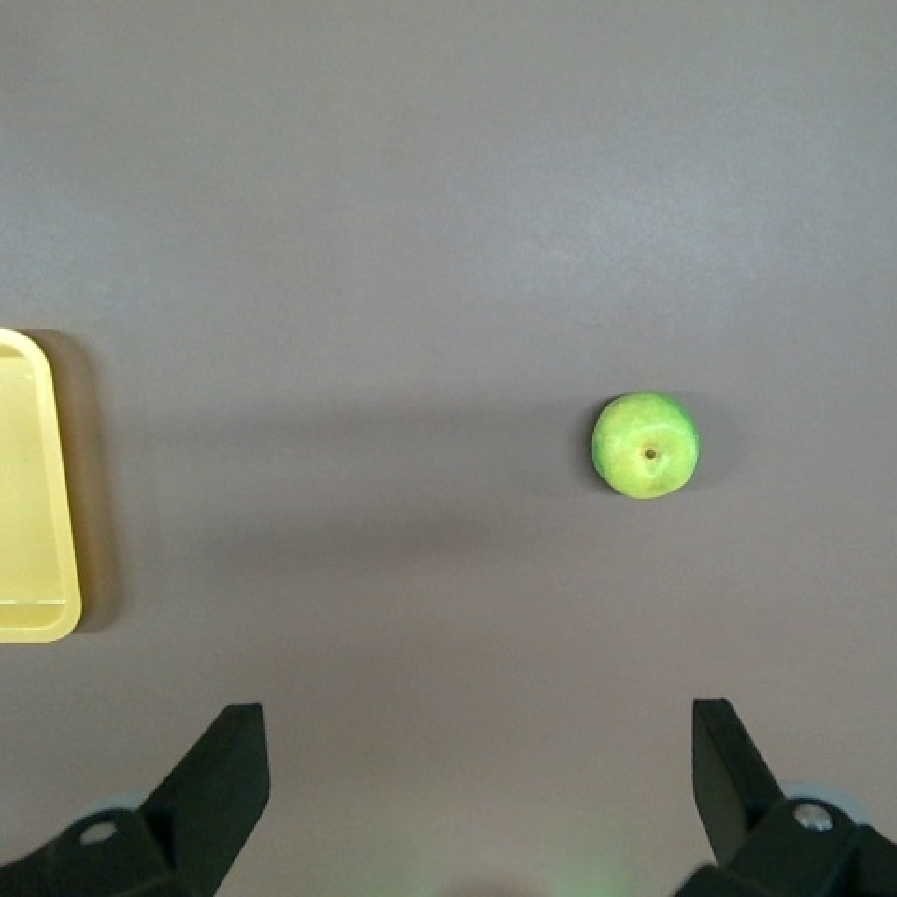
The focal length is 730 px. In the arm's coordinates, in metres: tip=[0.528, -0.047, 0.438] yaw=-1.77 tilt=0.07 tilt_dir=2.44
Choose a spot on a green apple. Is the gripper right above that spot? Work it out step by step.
Green apple: at (645, 443)
Spot straight below the gripper: (528, 426)
Offset right in the picture ≈ 0.089 m
Offset up in the picture ≈ -0.005 m
Picture right, in the arm's axes = (cos(yaw), sin(yaw)) = (cos(-1.77), sin(-1.77)) = (-0.198, -0.980)
Picture up, in the arm's axes = (-sin(yaw), cos(yaw)) = (0.980, -0.198)
Move = offset right × picture right + offset up × picture up = 0.089 × (-0.198, -0.980) + (-0.005) × (0.980, -0.198) = (-0.023, -0.086) m
New position = tip + move = (0.528, -0.047) + (-0.023, -0.086) = (0.505, -0.133) m
Length of the move = √((-0.023)² + (-0.086)²) = 0.089 m
Lined up (within 0.02 m)? 0.089 ≥ 0.02, so no
